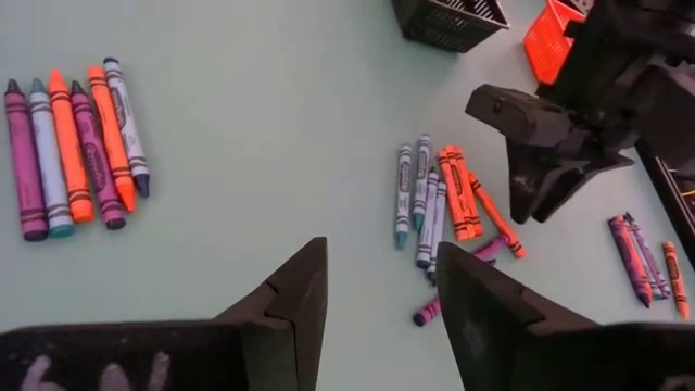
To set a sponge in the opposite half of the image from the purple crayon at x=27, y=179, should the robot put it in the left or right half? Right.
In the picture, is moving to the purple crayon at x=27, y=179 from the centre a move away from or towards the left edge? Towards.
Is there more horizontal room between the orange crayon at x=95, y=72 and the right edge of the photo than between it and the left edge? Yes.
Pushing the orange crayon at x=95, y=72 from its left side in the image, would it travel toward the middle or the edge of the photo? The middle.
